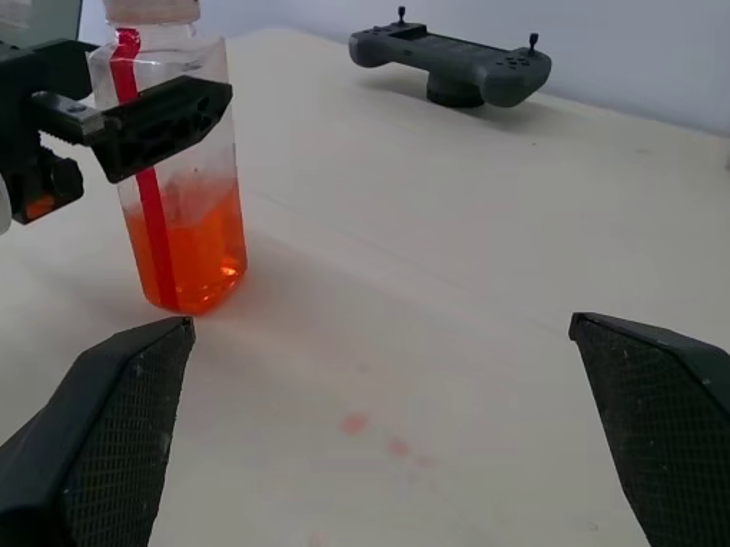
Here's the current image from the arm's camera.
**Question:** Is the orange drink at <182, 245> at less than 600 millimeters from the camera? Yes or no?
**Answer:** Yes

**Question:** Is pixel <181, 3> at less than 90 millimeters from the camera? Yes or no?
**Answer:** No

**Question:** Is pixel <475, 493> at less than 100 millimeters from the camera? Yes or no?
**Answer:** No

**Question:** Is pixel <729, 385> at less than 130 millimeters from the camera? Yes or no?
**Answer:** Yes

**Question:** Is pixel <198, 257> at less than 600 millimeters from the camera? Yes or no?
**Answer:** Yes

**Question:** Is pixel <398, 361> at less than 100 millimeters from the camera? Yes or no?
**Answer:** No

